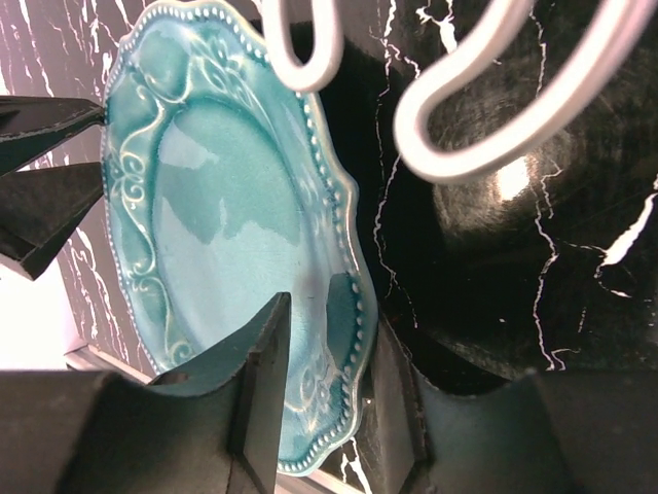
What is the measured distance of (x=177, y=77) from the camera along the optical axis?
168 mm

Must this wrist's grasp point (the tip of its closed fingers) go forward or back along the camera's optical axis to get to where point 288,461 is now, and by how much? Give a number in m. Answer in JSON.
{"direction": "forward", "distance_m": 0.026}

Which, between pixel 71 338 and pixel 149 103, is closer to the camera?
pixel 149 103

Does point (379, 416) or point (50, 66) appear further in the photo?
point (50, 66)

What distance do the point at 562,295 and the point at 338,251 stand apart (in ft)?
0.211

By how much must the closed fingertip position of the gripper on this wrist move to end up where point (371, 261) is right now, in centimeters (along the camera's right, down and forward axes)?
(1.6, -1.6, 0.0)

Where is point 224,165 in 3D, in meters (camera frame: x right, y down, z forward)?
(-0.047, -0.038, 0.176)

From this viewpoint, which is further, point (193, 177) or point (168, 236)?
point (168, 236)

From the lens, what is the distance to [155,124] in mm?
193

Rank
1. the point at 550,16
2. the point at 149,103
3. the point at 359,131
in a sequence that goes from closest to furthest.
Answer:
1. the point at 550,16
2. the point at 359,131
3. the point at 149,103

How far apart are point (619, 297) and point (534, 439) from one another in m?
0.085

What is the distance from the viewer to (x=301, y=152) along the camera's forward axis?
5.07 inches

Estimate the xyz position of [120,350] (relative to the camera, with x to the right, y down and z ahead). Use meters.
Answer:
(-0.192, 0.089, 0.361)

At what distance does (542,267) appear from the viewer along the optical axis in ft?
0.362

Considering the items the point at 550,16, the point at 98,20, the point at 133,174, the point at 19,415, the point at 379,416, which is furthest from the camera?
the point at 98,20

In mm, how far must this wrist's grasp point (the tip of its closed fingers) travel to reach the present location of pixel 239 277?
60

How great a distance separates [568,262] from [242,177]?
12.4 cm

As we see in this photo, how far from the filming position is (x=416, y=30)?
0.116 m

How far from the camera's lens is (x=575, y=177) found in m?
0.100

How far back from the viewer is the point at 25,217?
0.713 feet

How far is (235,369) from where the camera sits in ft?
0.256

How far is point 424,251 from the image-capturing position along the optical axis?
0.133 meters

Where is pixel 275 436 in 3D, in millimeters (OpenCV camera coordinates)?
(-16, 51, 110)

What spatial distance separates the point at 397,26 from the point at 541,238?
0.245 feet

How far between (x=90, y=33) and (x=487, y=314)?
0.279m

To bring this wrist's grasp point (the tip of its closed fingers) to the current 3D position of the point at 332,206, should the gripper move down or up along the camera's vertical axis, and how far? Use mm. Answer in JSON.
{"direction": "up", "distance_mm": 33}

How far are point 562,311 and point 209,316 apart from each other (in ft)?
0.556
